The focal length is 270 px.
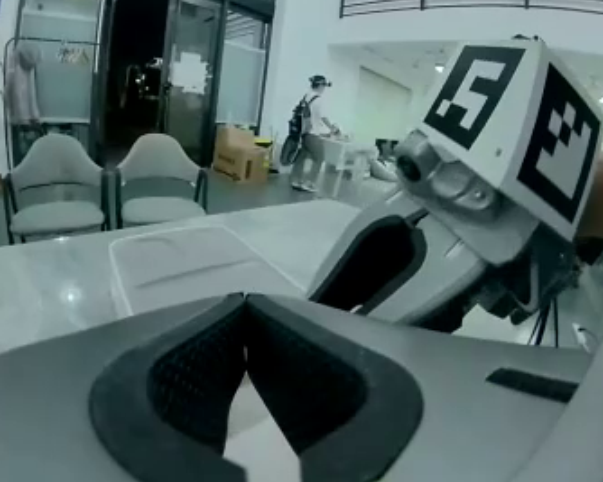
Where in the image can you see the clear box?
(177,251)

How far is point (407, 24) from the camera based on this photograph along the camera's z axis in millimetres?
3580

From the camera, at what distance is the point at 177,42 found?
2721 millimetres

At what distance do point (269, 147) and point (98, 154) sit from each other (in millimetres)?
2571

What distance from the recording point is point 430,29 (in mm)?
3419

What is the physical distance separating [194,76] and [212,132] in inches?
37.01

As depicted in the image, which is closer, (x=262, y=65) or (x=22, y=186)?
(x=22, y=186)

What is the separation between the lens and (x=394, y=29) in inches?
146.51

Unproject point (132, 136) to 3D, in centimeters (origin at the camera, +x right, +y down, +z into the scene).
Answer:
(-224.4, -132.7, 297.3)

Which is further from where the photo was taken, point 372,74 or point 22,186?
point 372,74

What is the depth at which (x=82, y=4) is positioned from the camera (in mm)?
1607

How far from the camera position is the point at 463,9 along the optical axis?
118.86 inches

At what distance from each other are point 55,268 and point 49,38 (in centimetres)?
327.5

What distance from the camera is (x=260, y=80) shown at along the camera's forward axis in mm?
4065

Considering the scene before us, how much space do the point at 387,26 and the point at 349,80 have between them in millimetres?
1573

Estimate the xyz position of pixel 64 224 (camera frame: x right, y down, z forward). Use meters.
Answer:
(-1.112, -0.012, 1.003)

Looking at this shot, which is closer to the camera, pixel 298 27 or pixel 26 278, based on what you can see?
pixel 26 278

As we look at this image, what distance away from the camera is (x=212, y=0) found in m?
2.72
